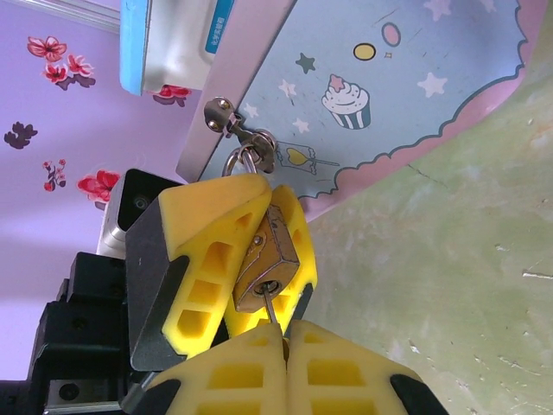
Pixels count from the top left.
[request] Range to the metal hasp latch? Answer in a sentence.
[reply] The metal hasp latch is at a depth of 0.144 m.
